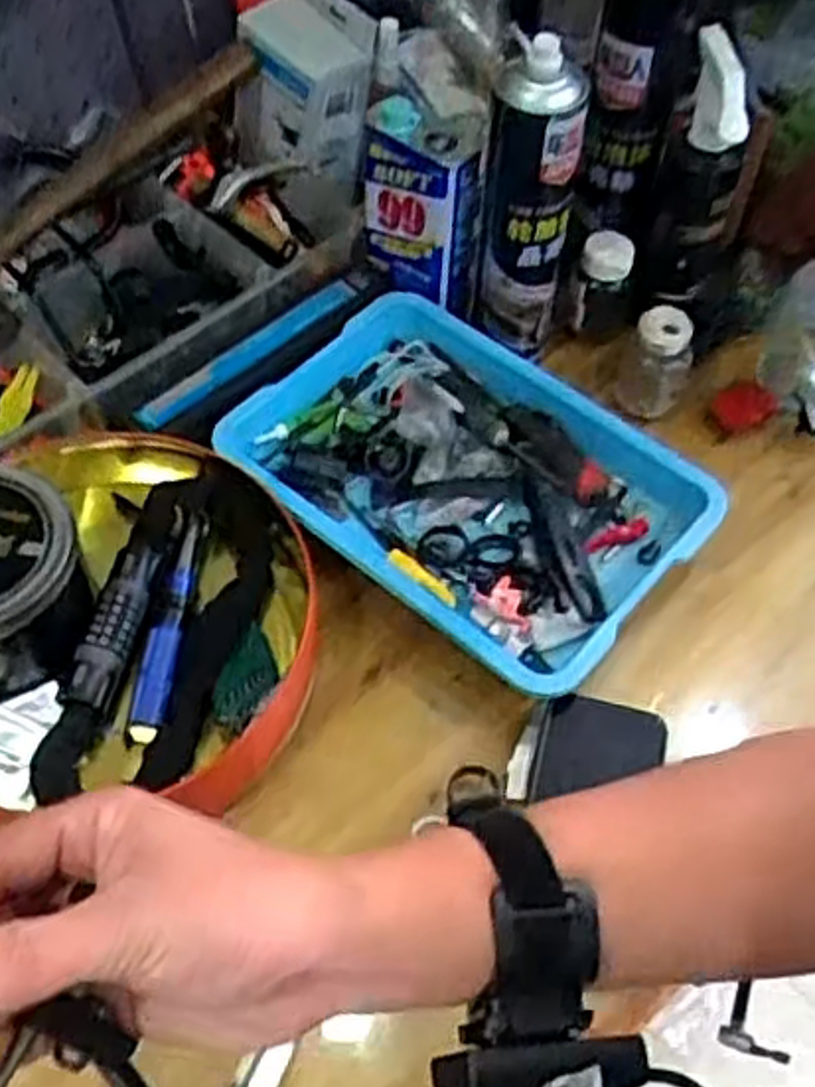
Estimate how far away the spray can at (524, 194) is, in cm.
78.0
